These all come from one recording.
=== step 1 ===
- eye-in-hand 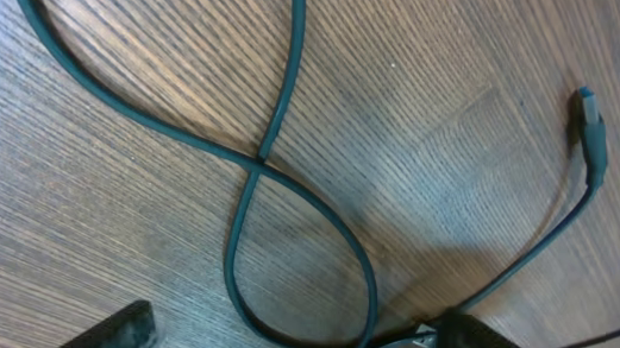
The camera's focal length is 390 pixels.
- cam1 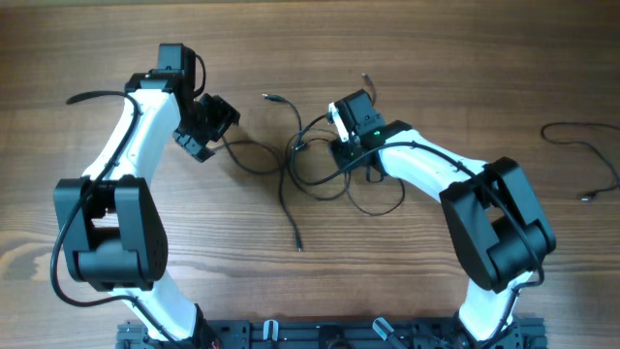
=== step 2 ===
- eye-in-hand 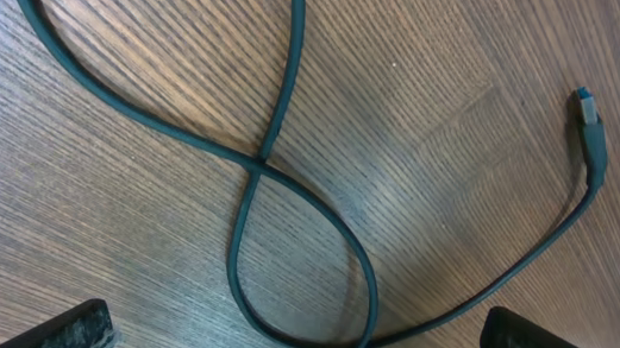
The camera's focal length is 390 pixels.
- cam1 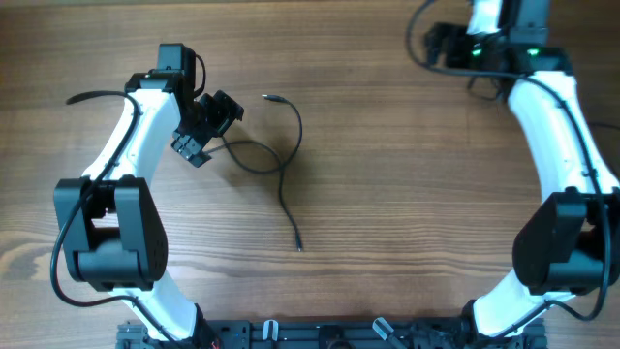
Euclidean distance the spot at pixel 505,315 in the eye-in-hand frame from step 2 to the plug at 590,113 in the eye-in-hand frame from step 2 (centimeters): 13
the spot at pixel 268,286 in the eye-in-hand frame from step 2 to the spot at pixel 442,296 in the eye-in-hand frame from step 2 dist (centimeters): 10
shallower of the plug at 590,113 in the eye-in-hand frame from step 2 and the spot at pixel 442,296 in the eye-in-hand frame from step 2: plug at 590,113 in the eye-in-hand frame from step 2
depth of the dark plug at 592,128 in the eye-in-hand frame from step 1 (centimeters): 17
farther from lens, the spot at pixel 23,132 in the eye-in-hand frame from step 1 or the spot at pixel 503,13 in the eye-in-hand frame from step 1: spot at pixel 503,13 in the eye-in-hand frame from step 1
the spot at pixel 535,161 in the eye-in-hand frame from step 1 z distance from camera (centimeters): 19
